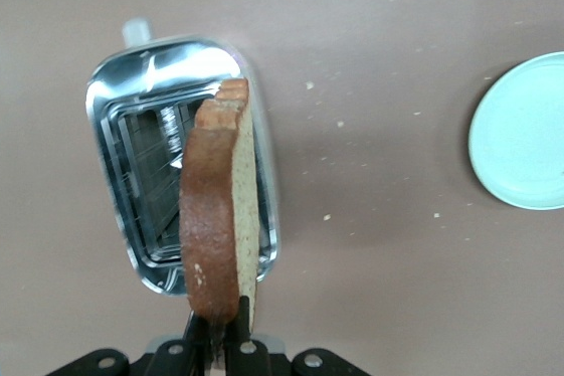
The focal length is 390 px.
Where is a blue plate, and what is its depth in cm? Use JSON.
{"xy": [516, 145], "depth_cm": 50.1}
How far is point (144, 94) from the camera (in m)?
0.345
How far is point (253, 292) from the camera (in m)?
0.195
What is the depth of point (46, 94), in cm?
54.0
